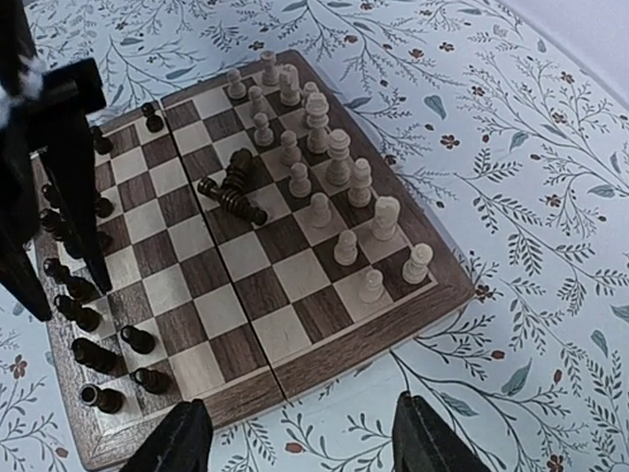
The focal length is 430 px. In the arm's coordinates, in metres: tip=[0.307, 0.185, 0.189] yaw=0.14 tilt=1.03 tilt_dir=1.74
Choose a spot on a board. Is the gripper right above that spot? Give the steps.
Board: pixel (256, 318)
Spot straight below the gripper: (314, 439)
Gap right in the image ≈ -0.035 m
Gap up in the image ≈ 0.077 m
Image right, in the arm's axes = (cos(yaw), sin(yaw)) = (cos(0.14), sin(0.14)) = (0.990, 0.140)
Image up, in the arm's axes = (-sin(yaw), cos(yaw)) = (-0.140, 0.990)
Move = gap right * image right + gap up * image up = -0.035 * (0.990, 0.140) + 0.077 * (-0.140, 0.990) = (-0.045, 0.071) m
New position = tip + move = (0.307, 0.185) + (-0.045, 0.071) = (0.262, 0.256) m
Length of the move = sqrt((-0.045)^2 + 0.071^2) = 0.084 m
Lined up (within 0.02 m)? 0.084 >= 0.02, so no
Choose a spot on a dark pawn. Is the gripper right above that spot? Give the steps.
Dark pawn: pixel (141, 341)
Spot straight below the gripper: (314, 439)
Gap right in the image ≈ -0.108 m
Gap up in the image ≈ 0.059 m
Image right, in the arm's axes = (cos(yaw), sin(yaw)) = (cos(0.14), sin(0.14)) = (0.990, 0.140)
Image up, in the arm's axes = (-sin(yaw), cos(yaw)) = (-0.140, 0.990)
Move = gap right * image right + gap up * image up = -0.108 * (0.990, 0.140) + 0.059 * (-0.140, 0.990) = (-0.115, 0.043) m
New position = tip + move = (0.307, 0.185) + (-0.115, 0.043) = (0.192, 0.228) m
Length of the move = sqrt((-0.115)^2 + 0.043^2) = 0.123 m
Lined up (within 0.02 m)? 0.123 >= 0.02, so no
